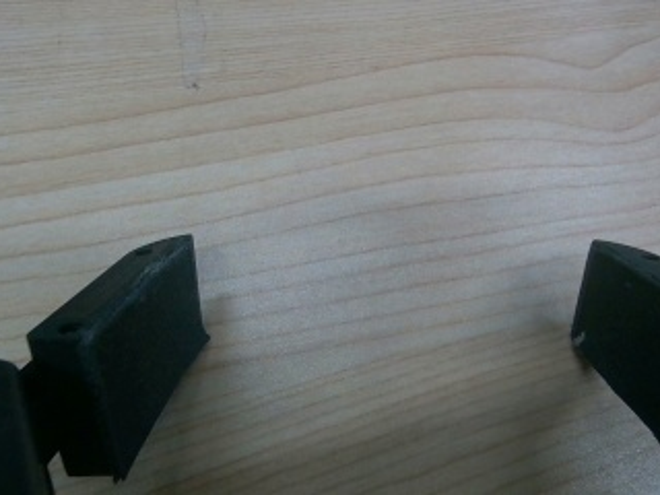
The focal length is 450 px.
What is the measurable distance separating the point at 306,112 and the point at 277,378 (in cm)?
7.5

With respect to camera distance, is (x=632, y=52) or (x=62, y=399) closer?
(x=62, y=399)

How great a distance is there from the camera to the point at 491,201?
0.12 m

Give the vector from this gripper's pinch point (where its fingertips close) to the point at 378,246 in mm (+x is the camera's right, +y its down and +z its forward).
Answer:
(-2, -8, -3)

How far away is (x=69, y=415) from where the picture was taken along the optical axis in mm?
64

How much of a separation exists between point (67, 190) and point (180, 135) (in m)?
0.03

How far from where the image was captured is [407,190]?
11.7cm

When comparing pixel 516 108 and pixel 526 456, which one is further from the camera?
pixel 516 108

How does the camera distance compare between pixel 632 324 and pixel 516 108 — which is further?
pixel 516 108

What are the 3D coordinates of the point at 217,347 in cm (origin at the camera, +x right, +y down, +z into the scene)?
(-2.5, 2.2, 10.1)

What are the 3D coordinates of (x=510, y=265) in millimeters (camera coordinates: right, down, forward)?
(44, 4, 107)

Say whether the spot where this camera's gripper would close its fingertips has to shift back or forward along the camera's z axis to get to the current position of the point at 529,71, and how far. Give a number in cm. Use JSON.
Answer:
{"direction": "forward", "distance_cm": 2.1}

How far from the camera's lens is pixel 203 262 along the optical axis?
0.11m

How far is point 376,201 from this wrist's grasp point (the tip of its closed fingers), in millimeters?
20

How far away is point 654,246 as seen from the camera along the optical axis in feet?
0.36

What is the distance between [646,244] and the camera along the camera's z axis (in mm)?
109

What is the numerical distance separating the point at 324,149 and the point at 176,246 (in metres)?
0.06

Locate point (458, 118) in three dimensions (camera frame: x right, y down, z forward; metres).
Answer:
(0.037, -0.037, 0.127)

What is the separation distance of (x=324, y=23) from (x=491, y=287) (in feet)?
0.33

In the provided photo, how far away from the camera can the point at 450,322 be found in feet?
0.33

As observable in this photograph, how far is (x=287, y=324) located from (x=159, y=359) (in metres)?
0.03

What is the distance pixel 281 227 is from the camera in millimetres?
113

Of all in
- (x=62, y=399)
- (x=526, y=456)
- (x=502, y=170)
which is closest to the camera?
(x=62, y=399)

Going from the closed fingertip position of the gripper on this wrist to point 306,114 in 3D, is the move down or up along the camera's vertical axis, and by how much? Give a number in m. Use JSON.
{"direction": "up", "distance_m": 0.046}

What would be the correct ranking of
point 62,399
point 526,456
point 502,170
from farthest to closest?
point 502,170, point 526,456, point 62,399

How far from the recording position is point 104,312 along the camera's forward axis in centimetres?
6.4

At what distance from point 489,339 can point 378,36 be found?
100mm
